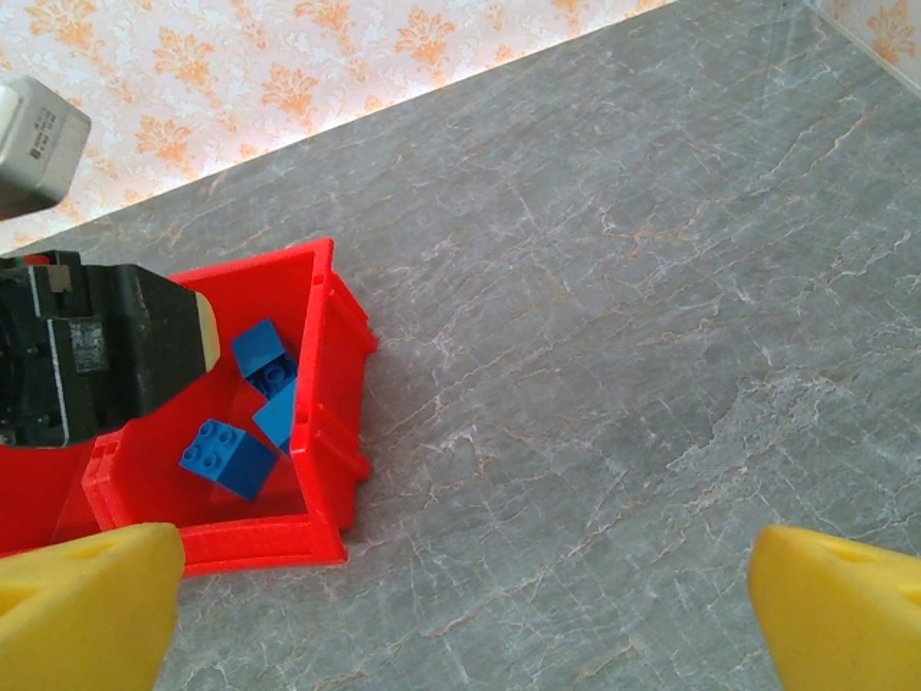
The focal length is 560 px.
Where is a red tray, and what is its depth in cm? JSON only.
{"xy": [135, 482], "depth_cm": 30.2}
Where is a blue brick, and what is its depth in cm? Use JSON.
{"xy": [228, 457], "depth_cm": 32.2}
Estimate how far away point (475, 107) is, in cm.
51.2
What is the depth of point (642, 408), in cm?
31.1
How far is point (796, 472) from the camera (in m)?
0.272
